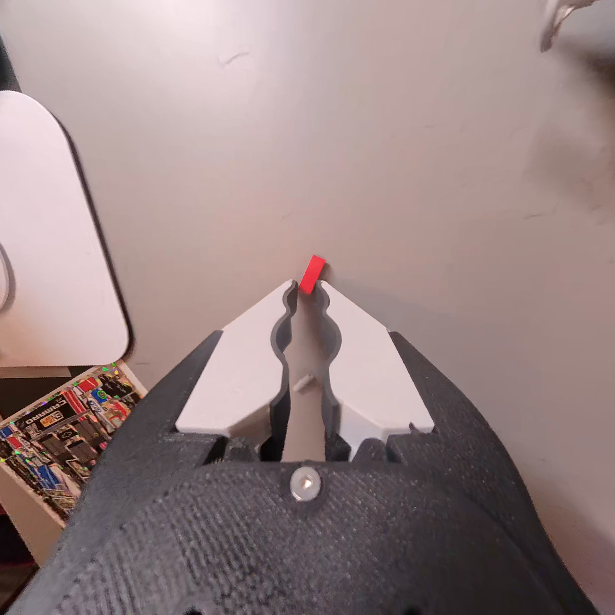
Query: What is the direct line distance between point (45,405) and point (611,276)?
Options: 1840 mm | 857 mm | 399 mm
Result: 399 mm
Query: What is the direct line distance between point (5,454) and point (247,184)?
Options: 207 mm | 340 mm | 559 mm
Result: 340 mm
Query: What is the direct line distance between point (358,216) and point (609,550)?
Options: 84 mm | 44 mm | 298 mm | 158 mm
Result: 298 mm
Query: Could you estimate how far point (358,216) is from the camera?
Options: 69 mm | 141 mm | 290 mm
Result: 141 mm
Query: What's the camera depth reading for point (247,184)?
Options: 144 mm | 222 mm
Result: 144 mm
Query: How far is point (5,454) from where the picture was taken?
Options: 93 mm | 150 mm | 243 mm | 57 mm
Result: 243 mm
